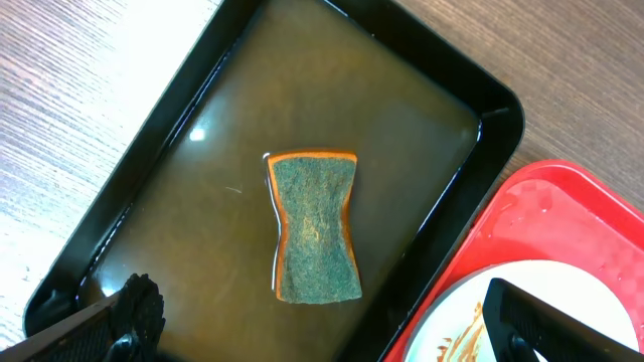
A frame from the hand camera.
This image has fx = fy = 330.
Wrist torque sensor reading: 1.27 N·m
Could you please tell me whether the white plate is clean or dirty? Dirty, with orange-brown smears
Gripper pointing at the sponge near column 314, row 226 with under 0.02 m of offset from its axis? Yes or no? No
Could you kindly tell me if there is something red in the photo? Yes, there is a red tray on the right.
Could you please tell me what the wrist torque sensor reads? 1.27 N·m
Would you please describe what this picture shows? A green and orange sponge lies in a dark tray on a wood-grain surface, beside a red tray holding a smeared white plate, with black gripper fingers at the lower edges.
